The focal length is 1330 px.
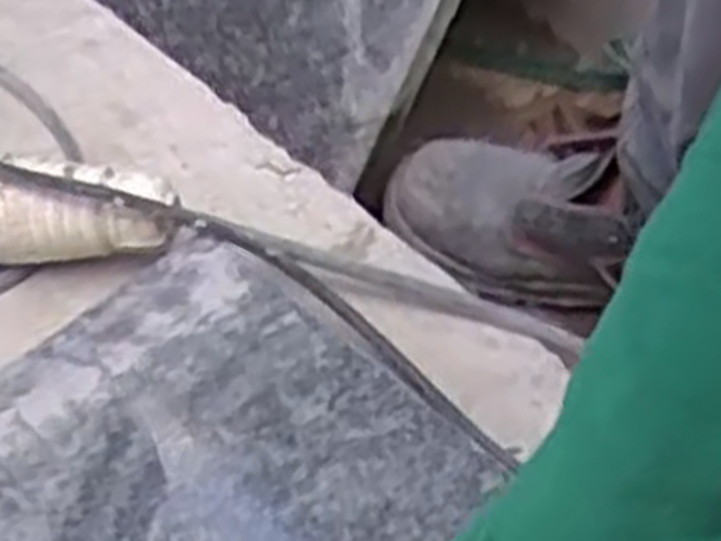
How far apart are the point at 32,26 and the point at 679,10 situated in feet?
1.228

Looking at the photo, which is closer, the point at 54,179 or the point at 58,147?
the point at 54,179

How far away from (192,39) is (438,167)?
0.193 m

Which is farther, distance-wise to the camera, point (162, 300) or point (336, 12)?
point (336, 12)

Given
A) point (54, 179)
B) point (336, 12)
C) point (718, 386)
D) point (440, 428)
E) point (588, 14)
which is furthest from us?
point (588, 14)

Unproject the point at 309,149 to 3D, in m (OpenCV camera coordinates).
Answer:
(-0.032, -0.075, 0.827)

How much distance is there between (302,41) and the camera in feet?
2.732

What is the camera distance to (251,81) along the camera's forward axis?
0.854 metres

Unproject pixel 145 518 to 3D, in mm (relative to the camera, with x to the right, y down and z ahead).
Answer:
(-82, 94, 507)

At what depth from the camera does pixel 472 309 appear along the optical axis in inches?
23.76

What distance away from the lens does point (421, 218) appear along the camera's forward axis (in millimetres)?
816

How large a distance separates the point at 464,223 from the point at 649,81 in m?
0.211

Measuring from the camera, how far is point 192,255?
0.584 m

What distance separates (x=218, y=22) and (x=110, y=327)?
367 millimetres

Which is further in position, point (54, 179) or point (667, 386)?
point (54, 179)

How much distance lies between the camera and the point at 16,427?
532 mm

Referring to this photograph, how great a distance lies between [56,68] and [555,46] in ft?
1.303

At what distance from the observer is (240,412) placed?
1.756 feet

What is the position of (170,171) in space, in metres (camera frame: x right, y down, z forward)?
(-0.095, -0.050, 0.673)

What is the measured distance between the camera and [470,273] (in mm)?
815

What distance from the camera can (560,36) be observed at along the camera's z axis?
3.103ft

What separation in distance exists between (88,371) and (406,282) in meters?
0.147

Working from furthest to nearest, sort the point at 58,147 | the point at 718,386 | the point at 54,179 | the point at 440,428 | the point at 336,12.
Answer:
the point at 336,12, the point at 58,147, the point at 54,179, the point at 440,428, the point at 718,386
